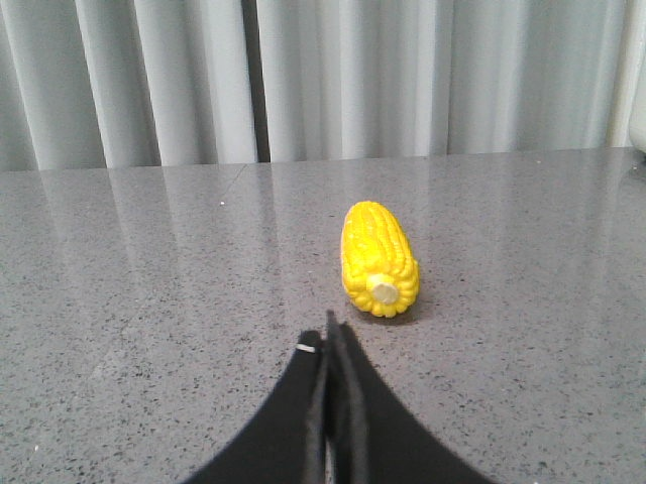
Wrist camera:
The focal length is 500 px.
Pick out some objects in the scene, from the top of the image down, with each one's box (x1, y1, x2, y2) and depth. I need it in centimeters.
- white vertical blind: [0, 0, 646, 169], 76.2 cm
- yellow corn cob: [340, 202, 419, 318], 30.9 cm

